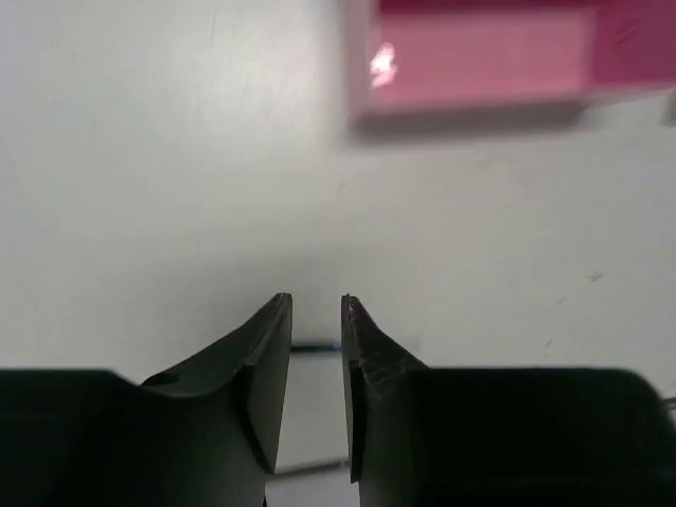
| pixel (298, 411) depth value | 29.6 cm |
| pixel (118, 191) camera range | 24.3 cm |
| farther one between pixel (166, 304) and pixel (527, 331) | pixel (527, 331) |
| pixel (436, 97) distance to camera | 25.1 cm |
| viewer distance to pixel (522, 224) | 28.3 cm |
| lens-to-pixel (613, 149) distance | 27.8 cm |
